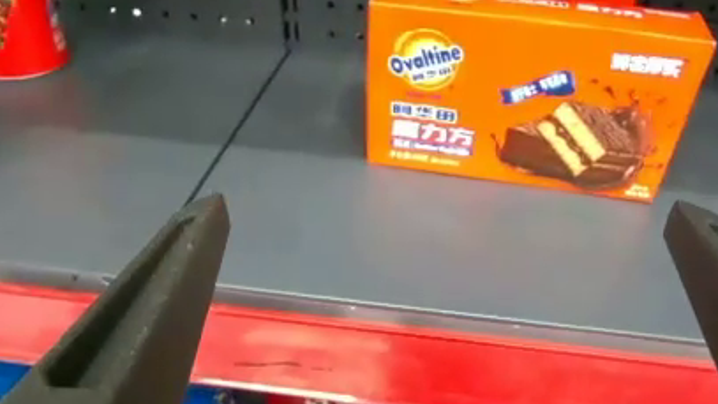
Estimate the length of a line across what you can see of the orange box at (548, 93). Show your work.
Real span: about 15.5 cm
Edge pixels: (367, 73), (688, 109)
Span in the image = sqrt((688 - 367)^2 + (109 - 73)^2) = 323 px
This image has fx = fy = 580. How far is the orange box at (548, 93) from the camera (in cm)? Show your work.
Depth = focal length * real span / span in the image = 580 * 15.5 / 323 = 27.8 cm
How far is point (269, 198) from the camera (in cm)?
29.6
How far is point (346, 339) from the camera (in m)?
0.248
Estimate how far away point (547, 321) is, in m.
0.243
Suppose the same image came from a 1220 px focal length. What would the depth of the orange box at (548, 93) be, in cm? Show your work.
Depth = focal length * real span / span in the image = 1220 * 15.5 / 323 = 58.5 cm
